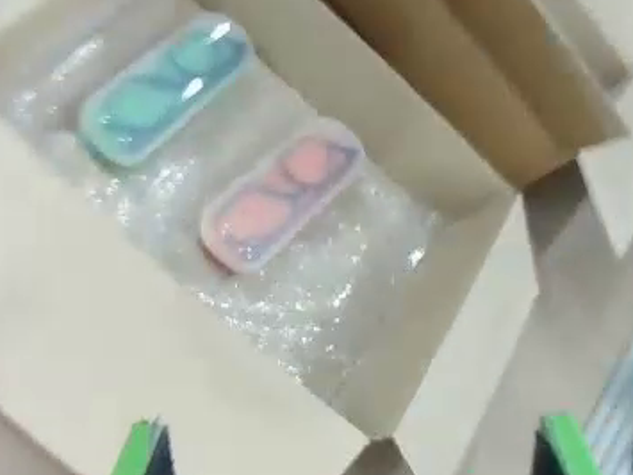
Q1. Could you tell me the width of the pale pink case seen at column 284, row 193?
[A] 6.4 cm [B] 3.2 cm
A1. [A]

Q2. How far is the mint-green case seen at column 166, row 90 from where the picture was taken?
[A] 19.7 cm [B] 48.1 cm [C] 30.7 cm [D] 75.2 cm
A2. [B]

